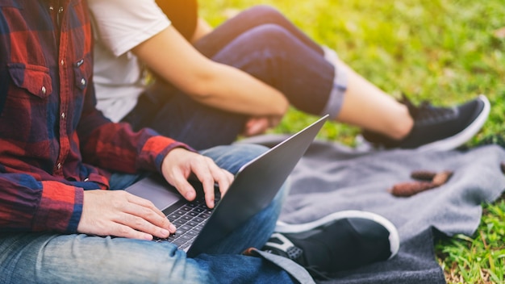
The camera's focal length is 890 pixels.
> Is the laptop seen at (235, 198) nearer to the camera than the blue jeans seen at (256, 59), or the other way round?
The laptop.
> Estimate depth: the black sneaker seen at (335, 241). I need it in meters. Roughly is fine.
Approx. 1.53 meters.
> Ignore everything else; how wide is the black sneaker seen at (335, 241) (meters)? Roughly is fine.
Approx. 0.10 meters.
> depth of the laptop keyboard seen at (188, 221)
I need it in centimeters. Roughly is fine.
Approx. 132 centimeters.
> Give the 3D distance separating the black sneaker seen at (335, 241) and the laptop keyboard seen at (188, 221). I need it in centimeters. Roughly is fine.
Approx. 32 centimeters.
